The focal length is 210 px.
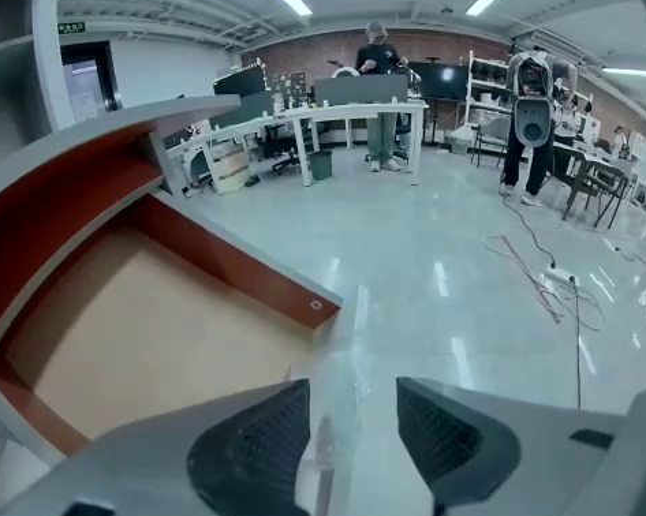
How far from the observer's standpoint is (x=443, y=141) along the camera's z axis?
12.148ft

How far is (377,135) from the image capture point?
2298mm

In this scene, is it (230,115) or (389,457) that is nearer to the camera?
(389,457)

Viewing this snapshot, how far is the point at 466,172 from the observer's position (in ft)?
7.230

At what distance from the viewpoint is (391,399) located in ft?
1.766

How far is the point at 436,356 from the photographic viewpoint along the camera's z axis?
24.05 inches

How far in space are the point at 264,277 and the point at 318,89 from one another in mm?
2084

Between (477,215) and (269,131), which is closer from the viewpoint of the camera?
(477,215)

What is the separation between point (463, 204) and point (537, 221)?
659mm

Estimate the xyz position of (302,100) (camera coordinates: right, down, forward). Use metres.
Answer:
(-0.261, -1.682, 1.929)

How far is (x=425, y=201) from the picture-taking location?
63.56 inches

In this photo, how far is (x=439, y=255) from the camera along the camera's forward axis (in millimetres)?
1033

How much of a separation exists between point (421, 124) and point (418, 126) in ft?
0.095

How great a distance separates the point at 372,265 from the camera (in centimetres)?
106.8

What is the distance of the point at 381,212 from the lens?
154.6cm

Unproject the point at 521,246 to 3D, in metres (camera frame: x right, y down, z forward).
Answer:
(1.258, -0.105, 0.955)

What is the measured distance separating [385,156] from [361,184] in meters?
0.760

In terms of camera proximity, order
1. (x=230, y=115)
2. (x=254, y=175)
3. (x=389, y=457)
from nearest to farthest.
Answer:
(x=389, y=457) → (x=230, y=115) → (x=254, y=175)

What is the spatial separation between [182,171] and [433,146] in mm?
4871

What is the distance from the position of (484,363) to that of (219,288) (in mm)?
829

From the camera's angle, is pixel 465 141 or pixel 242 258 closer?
pixel 242 258

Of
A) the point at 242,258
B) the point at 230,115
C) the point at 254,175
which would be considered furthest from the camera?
the point at 254,175

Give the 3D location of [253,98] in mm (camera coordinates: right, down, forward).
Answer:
(-729, -1580, 1764)
